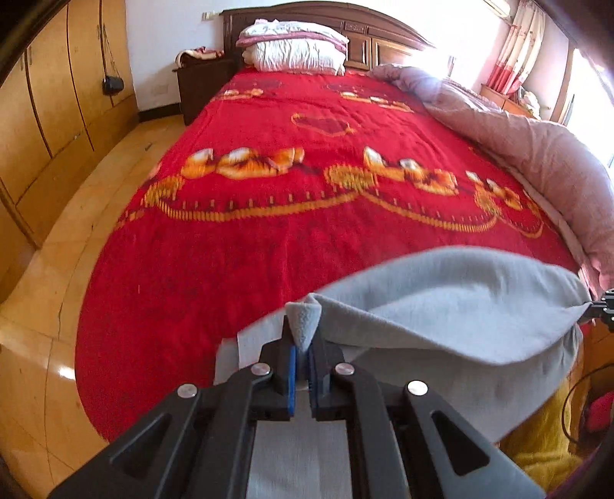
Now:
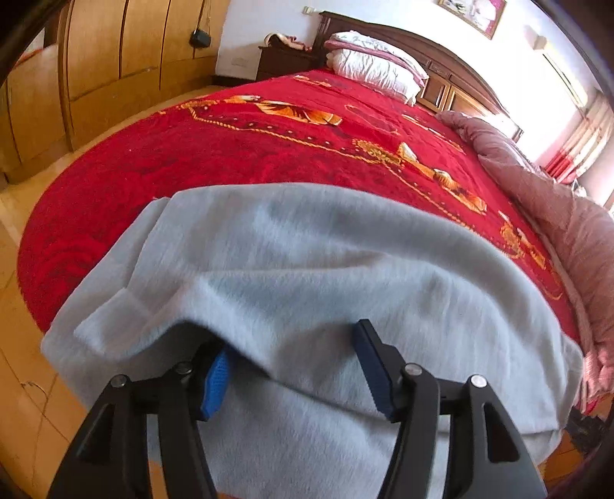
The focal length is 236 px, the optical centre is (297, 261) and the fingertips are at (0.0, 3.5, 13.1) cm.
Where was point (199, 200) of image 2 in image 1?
[263, 330]
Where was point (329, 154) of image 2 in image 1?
[316, 213]
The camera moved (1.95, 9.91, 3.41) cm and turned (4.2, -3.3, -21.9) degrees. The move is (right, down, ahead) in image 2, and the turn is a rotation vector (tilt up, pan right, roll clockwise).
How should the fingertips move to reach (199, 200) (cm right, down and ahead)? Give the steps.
Same point in image 1: (263, 330)
Lens distortion: too large to triangulate
Estimated depth: about 13.7 cm
Right of the camera: about -6.2 cm
Down from the camera: about -3.9 cm
From the fingertips = (right, down, depth) - fingertips = (-6.2, -3.9, 13.7) - (0.0, 3.5, 13.1) = (-6.2, -7.4, 0.6) cm
Would closing now pinch that exact spot? no
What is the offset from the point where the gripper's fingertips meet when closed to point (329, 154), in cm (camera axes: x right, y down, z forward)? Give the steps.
Same point in image 1: (316, 213)
Lens distortion: too large to triangulate
Estimated depth: about 24.4 cm
Right of the camera: about 3.6 cm
Down from the camera: about -12.1 cm
From the fingertips = (right, down, depth) - fingertips = (3.6, -12.1, 24.4) - (0.0, 3.5, 13.1) = (3.6, -15.6, 11.3) cm
Would closing now pinch that exact spot? no
